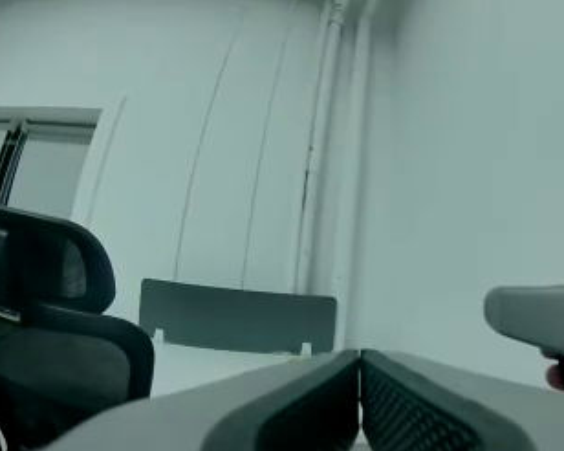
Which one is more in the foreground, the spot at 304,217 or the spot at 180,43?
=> The spot at 304,217.
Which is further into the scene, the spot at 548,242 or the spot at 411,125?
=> The spot at 411,125.
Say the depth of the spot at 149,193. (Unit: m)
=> 1.3 m.
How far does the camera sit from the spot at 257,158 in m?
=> 1.4 m.
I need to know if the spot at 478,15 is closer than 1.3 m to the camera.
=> Yes.
